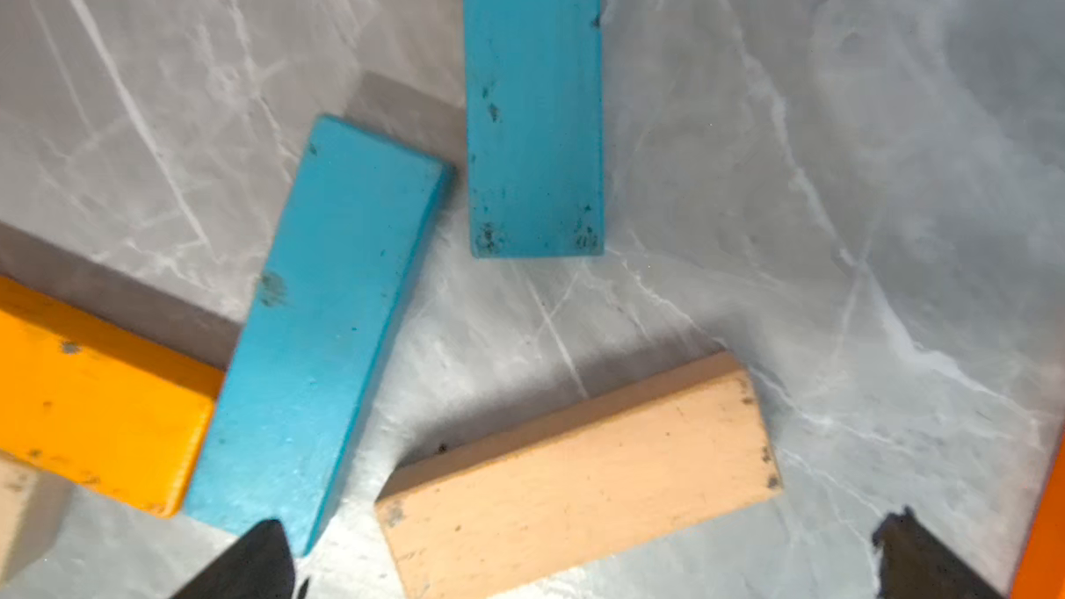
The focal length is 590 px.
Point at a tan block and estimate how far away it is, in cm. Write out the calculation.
Location: (580, 485)
Opposite edges: (390, 551), (763, 418)
Apparent span = sqrt((763 - 390)^2 + (551 - 418)^2) = 396 px
Physical span: about 9.1 cm
Depth = focal length * physical span / apparent span = 590 * 9.1 / 396 = 13.6 cm
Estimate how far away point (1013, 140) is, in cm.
14.8
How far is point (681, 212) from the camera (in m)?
0.148
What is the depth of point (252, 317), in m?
0.132
